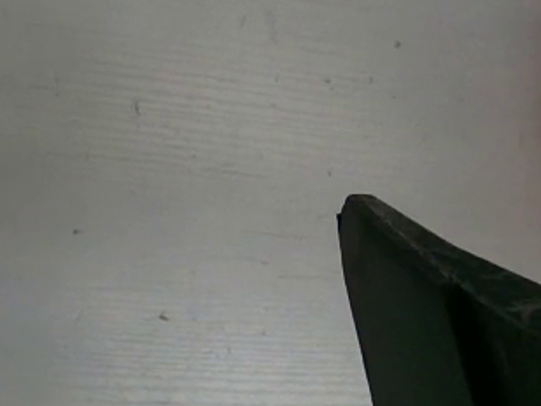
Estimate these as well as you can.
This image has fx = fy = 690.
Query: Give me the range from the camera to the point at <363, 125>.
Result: About 288 mm
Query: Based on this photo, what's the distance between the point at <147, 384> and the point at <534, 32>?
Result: About 220 mm
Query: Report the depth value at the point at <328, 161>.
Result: About 285 mm
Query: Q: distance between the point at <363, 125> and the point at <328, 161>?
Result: About 21 mm
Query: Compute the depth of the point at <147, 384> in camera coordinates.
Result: About 270 mm
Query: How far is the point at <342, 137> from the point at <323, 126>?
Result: About 9 mm
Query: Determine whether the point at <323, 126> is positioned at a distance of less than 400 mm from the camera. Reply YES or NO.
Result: YES
